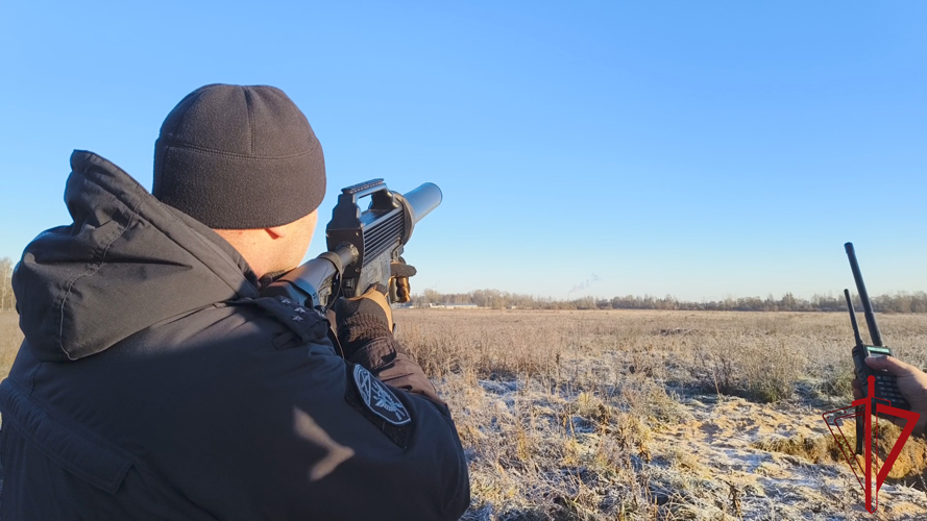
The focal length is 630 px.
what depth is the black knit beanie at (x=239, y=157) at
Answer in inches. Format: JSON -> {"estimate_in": 29.4}
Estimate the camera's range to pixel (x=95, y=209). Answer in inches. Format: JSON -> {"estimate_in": 24.5}
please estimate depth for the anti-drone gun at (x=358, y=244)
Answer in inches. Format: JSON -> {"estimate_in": 43.6}
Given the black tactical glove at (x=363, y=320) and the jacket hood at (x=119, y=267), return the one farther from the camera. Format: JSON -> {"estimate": "black tactical glove"}
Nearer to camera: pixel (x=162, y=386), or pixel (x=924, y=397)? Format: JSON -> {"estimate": "pixel (x=162, y=386)"}
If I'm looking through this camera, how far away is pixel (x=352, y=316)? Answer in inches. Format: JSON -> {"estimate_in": 37.2}
